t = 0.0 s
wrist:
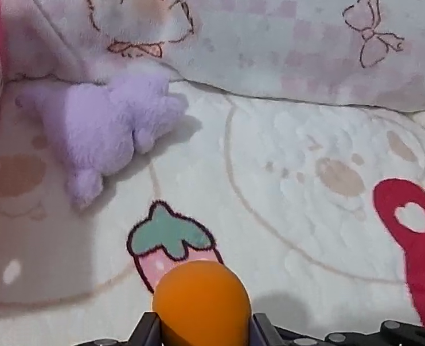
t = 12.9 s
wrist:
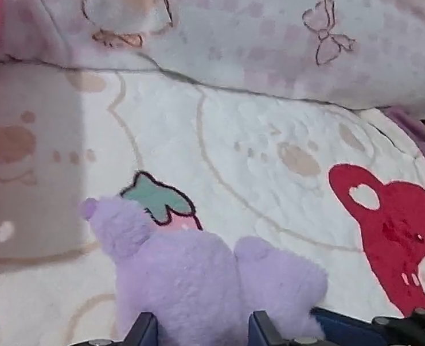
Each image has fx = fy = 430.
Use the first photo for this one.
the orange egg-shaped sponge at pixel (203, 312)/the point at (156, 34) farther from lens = the point at (156, 34)
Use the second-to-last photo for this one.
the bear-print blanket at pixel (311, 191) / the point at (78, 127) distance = 19.0 cm
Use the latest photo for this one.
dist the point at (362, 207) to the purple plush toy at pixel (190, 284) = 29.8 cm
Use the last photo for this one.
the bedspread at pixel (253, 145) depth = 39.8 cm
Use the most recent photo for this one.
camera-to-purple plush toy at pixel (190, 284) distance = 15.0 cm
